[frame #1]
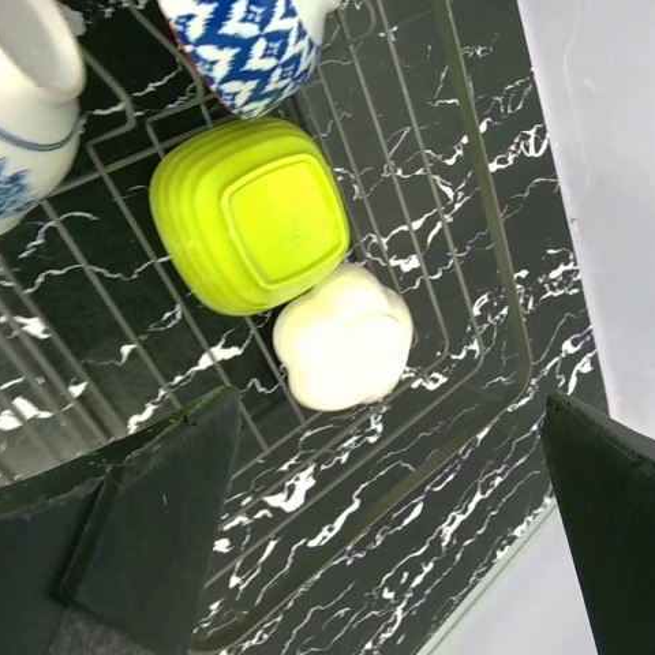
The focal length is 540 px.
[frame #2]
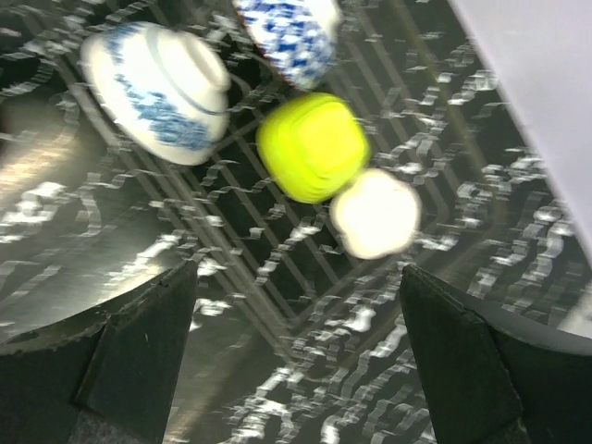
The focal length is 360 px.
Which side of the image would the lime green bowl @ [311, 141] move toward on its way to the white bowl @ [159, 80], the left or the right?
left
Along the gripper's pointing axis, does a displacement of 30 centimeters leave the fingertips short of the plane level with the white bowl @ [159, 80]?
nope
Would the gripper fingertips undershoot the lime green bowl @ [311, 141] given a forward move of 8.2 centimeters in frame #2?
yep
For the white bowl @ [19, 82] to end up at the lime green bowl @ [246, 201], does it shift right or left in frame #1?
right
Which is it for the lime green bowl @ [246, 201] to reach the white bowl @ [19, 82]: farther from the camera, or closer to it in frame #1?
closer
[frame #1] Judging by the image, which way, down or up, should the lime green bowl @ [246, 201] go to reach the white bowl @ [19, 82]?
up
